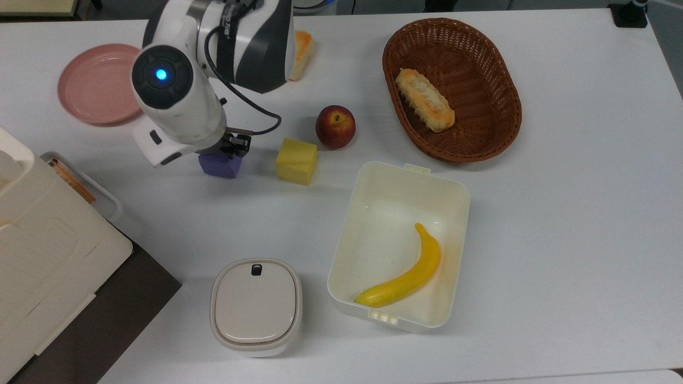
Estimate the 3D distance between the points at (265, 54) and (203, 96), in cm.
9.1
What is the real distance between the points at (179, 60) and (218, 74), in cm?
8.0
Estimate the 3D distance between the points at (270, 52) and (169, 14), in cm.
12.8
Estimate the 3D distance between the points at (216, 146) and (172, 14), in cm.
21.6
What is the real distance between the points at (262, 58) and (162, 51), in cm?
11.4
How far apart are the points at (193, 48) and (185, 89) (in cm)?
6.6
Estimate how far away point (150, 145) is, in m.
0.66
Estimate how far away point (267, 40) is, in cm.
57.4
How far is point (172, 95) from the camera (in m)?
0.53
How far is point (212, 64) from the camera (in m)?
0.59
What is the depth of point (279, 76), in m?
0.60
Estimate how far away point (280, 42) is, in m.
0.58
